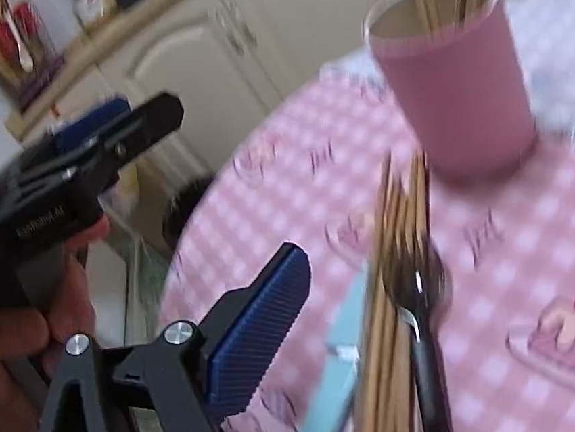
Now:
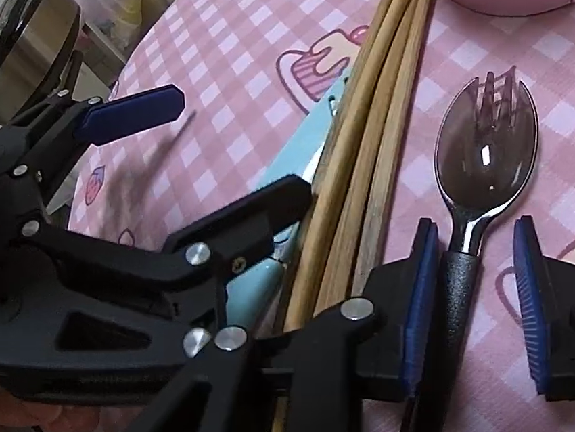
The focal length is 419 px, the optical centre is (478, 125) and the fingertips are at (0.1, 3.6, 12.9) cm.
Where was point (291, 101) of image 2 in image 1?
[345, 259]
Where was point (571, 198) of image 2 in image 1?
[540, 284]
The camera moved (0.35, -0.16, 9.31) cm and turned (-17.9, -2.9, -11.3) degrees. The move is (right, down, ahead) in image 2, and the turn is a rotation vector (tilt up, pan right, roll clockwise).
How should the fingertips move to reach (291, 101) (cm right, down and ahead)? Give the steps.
Match in image 1: (345, 259)
Lens distortion: significant, but it mostly cancels in the depth
Without the rotation = (345, 259) rotated by (17.9, 2.9, 11.3) degrees = (363, 99)
Parallax in x = 363 - 291 = 72 px
Pixels from centre = 363 - 478 = -115 px
Depth = (focal length · move right - pixels from centre · move ahead) / parallax = (419 · 0.35 - (-115) · 9.31) / 72 = (146.65 - (-1070.65)) / 72 = 1217.3 / 72 = 16.9 cm
Right of the camera ≈ -8.1 cm
Down from the camera ≈ -1.0 cm
From the fingertips = (right, down, depth) - fingertips = (-8.1, -1.0, 16.9) - (0.1, 3.6, 12.9) = (-8.2, -4.6, 4.0) cm
Between the fingers? no
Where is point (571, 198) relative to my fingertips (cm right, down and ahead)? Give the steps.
Match in image 1: (540, 284)
Lens distortion: too large to triangulate
Estimated depth ≈ 13.3 cm
Right of the camera ≈ 3.1 cm
Down from the camera ≈ 2.4 cm
From the fingertips = (right, down, depth) - fingertips = (3.1, 2.4, 13.3) - (0.1, 3.6, 12.9) = (3.0, -1.2, 0.4) cm
Between the fingers? maybe
